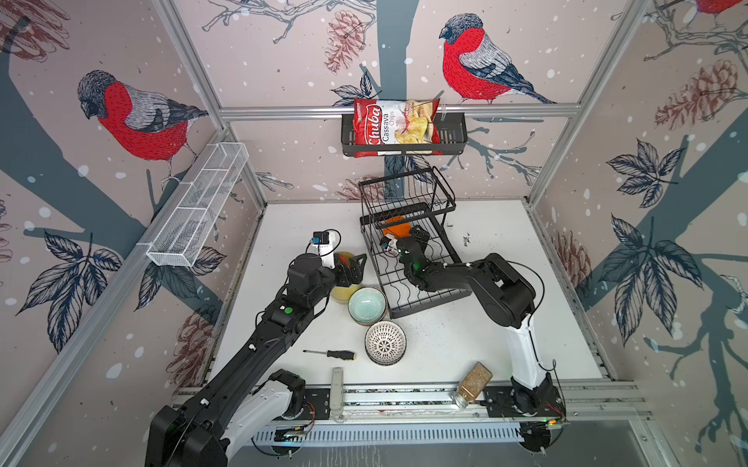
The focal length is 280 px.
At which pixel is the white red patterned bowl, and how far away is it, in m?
(383, 339), 0.817 m
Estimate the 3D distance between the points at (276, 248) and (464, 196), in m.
0.830
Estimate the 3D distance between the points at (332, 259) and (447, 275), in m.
0.279
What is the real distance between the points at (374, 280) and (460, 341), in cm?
33.4
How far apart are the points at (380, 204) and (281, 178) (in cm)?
50.1
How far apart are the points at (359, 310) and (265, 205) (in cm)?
68.9
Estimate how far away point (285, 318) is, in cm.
55.9
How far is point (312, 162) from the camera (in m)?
1.124
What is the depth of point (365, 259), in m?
0.754
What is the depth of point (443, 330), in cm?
87.6
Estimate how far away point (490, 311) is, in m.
0.572
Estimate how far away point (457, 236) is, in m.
1.117
